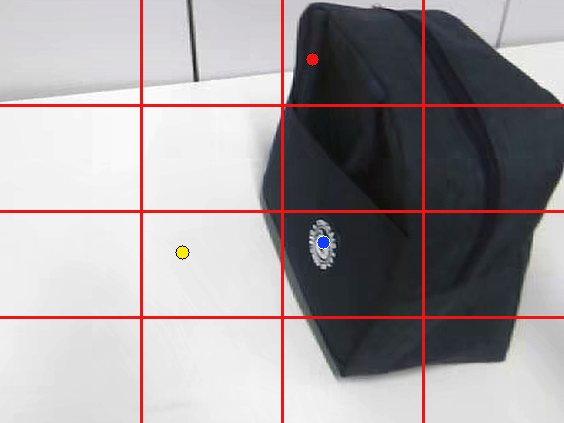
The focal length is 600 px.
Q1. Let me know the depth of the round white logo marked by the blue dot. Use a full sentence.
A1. The photo places the round white logo marked by the blue dot at a depth of 0.391 metres.

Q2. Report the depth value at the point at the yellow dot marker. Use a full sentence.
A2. The point at the yellow dot marker sits 0.483 metres from the camera.

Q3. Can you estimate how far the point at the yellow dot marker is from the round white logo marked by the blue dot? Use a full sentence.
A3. Taking depth into account, the round white logo marked by the blue dot and the point at the yellow dot marker are 0.141 metres apart.

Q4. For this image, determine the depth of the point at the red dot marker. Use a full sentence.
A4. The photo places the point at the red dot marker at a depth of 0.409 metres.

